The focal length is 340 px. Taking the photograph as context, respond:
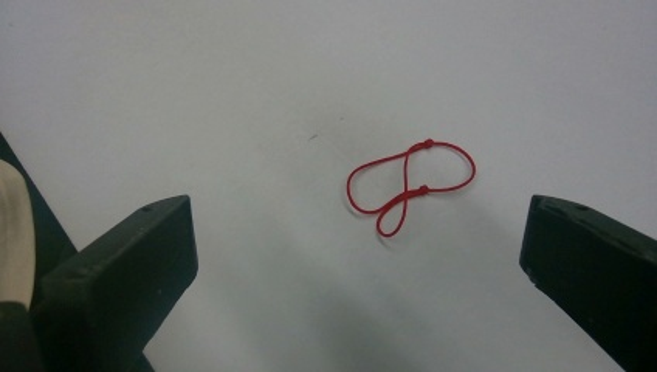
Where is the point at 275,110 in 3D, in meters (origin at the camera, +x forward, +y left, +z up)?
(0.184, 0.029, 0.041)

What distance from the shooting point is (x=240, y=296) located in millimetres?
143

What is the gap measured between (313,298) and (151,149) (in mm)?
115

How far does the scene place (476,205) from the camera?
6.19 inches

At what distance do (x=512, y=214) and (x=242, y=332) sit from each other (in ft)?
0.426

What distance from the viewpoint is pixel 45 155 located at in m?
0.177

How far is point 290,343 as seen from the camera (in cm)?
13.5

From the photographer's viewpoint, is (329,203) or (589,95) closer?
(329,203)

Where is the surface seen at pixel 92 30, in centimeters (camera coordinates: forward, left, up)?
(21.8, 15.4, 10.2)

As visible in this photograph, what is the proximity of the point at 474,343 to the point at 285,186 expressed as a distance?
0.344 ft

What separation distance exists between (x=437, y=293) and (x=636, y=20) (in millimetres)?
213

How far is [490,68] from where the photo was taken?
0.192 m

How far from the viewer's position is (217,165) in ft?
0.561

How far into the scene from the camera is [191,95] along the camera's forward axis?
191 millimetres

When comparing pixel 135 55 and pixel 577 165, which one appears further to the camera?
pixel 135 55

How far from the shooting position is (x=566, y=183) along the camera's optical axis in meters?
0.160

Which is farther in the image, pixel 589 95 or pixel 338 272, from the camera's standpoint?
pixel 589 95
